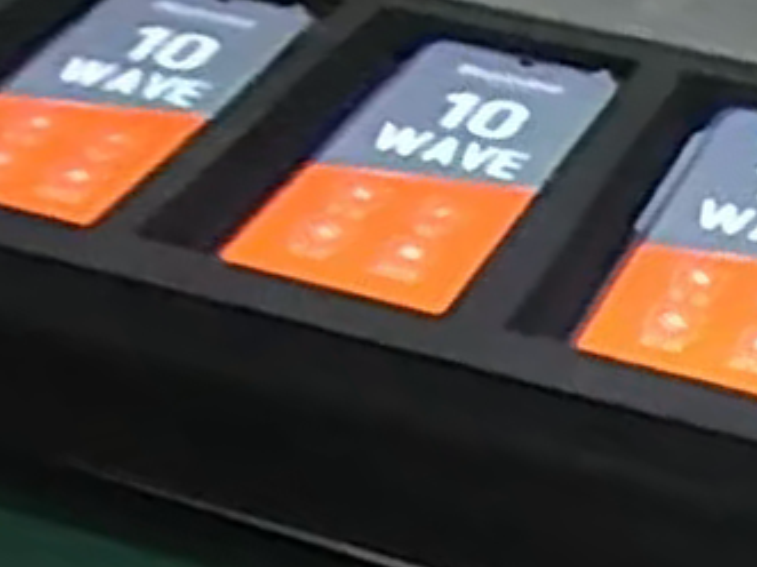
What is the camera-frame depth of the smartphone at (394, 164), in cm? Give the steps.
Edges: (220, 256), (616, 84)
Real span across the view ~ 14.3 cm
Apparent span = sqrt((616 - 220)**2 + (256 - 84)**2) = 432 px
Focal length ~ 1780 px
Depth = focal length * real span / apparent span = 1780 * 14.3 / 432 = 58.9 cm
